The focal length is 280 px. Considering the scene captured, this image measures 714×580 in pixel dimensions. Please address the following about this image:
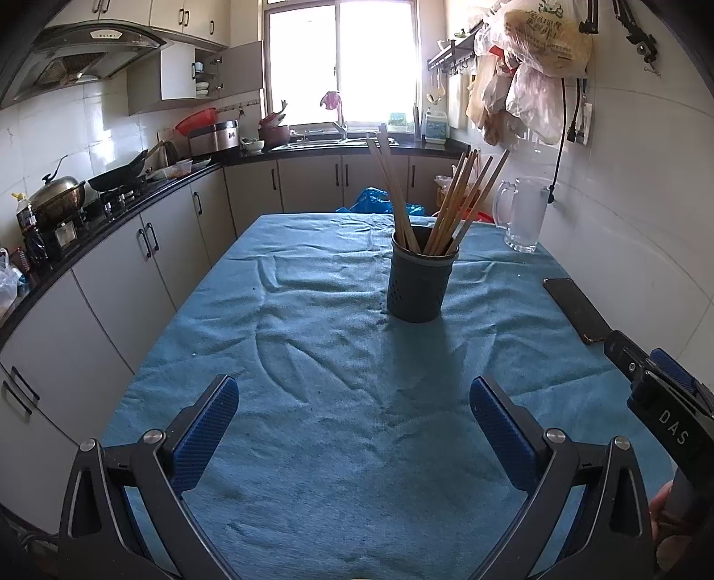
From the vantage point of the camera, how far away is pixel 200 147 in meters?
1.281

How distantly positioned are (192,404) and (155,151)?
1.841m

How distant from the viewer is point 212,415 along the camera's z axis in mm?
86

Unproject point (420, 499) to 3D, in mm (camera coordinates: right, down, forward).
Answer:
(54, 165, 175)

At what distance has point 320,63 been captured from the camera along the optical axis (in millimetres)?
1467

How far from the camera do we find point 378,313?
0.364m

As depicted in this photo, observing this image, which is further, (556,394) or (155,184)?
(155,184)

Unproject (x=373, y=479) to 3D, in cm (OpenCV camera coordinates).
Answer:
(1.6, 15.2, 19.3)

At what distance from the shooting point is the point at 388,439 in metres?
0.225

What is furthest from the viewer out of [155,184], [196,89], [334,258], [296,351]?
[196,89]

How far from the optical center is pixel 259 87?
4.911 feet

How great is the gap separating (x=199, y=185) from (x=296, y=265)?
1154mm

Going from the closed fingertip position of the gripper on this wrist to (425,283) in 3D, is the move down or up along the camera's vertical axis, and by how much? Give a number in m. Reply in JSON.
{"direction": "up", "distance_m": 0.052}

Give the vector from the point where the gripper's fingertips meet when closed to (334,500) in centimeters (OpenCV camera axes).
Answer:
(-1.7, 12.9, 4.7)

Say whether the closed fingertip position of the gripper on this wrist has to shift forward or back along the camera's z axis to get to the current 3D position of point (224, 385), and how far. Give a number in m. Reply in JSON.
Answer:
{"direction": "back", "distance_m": 0.032}

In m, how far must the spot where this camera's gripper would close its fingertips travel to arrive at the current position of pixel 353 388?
0.153

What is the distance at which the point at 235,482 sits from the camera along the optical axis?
0.181 metres

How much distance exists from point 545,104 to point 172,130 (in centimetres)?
217.2

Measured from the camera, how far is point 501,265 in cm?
46.5

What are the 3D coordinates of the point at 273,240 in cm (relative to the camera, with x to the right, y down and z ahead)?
(-16.9, -11.9, 54.7)

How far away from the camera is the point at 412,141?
5.436 feet

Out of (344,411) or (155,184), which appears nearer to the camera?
(344,411)

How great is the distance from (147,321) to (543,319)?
1.268 meters

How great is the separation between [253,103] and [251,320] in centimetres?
201.9

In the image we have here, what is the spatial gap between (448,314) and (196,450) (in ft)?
1.131

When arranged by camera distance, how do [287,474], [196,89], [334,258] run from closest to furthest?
[287,474] < [334,258] < [196,89]

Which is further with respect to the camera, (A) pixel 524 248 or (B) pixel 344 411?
(A) pixel 524 248
